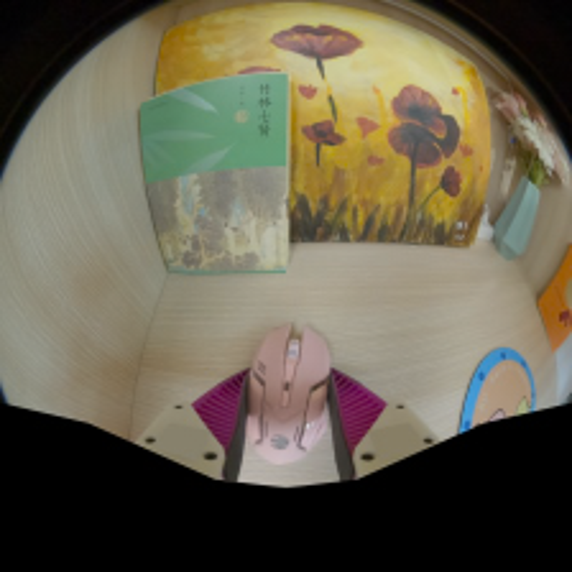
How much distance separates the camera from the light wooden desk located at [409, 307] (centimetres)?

That's 23.7 centimetres.

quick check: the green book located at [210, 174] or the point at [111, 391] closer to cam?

the point at [111, 391]

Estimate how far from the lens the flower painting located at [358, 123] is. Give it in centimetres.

Roughly 20.0 centimetres from the viewpoint.

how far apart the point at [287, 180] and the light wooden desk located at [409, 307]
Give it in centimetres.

Roughly 20.1 centimetres.

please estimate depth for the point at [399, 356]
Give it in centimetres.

Estimated at 20.0 centimetres.

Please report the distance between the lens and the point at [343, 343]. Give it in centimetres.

21.4 centimetres, roughly.

